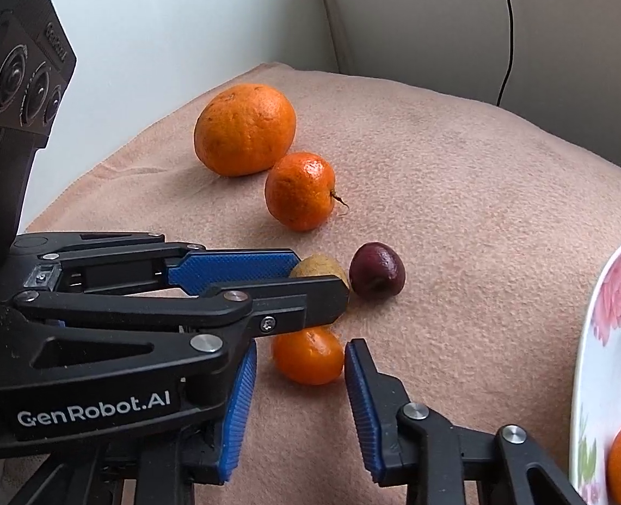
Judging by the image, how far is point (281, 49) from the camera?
0.390m

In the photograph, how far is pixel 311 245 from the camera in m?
0.174

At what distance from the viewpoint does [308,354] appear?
0.116m

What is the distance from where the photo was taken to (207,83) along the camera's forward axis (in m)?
0.338

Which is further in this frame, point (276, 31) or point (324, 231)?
point (276, 31)

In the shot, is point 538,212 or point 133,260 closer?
point 133,260

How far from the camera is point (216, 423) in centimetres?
7.0

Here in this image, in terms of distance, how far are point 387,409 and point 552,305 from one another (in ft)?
0.328

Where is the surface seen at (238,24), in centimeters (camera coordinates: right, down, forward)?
(-8.2, -27.4, 32.6)

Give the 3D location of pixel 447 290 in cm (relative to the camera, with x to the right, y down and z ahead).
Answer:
(6.1, 1.6, 13.9)

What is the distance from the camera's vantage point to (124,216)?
0.744 ft

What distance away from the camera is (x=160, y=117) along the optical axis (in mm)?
315

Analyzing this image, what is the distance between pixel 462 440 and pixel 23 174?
0.518ft

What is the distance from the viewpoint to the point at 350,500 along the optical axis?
9.1 centimetres

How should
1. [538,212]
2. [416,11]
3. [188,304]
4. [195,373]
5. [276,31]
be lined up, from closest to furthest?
[195,373] → [188,304] → [538,212] → [416,11] → [276,31]

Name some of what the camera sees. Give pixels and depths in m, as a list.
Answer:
- small kumquat (308, 356): 0.116 m

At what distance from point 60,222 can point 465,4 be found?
47.8 centimetres

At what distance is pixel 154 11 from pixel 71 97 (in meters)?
0.120
